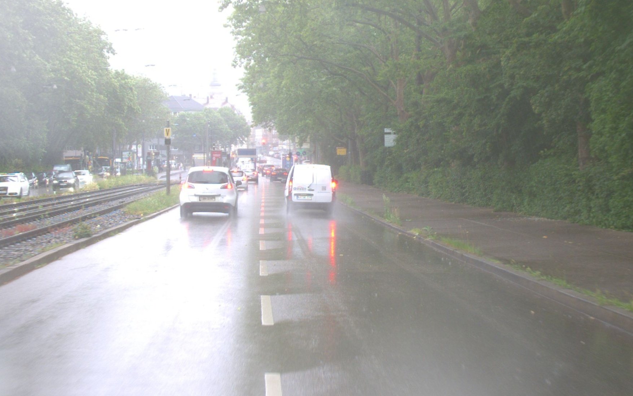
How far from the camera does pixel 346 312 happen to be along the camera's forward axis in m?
13.9

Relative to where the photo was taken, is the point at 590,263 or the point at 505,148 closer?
the point at 590,263

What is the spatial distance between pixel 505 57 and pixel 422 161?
102ft

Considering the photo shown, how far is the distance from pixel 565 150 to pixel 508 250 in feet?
39.0

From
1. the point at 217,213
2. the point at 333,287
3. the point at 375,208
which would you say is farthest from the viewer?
the point at 375,208

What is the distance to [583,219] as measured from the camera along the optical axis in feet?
102

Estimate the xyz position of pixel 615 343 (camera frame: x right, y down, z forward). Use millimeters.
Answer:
(3134, 1514, 13050)

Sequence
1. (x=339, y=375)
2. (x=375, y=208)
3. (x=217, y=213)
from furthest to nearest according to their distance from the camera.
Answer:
(x=375, y=208)
(x=217, y=213)
(x=339, y=375)

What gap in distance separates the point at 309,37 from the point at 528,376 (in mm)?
62607

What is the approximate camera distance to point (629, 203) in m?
26.7

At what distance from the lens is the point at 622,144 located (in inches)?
1042

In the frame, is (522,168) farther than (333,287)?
Yes

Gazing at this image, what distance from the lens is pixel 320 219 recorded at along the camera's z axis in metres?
42.7

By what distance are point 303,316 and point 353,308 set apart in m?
1.26

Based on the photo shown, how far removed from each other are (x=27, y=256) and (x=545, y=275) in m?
8.67

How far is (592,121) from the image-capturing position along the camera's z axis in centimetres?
3066

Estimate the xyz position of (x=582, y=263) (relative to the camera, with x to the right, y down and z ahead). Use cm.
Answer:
(412, 101, 1925)

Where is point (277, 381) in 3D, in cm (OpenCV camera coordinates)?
(-29, 133, 907)

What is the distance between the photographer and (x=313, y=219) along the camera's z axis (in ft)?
123

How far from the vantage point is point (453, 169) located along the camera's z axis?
54052 mm

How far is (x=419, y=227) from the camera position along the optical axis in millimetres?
32887

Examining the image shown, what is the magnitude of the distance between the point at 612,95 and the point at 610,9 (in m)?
4.01

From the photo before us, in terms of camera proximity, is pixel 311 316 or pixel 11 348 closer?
pixel 11 348
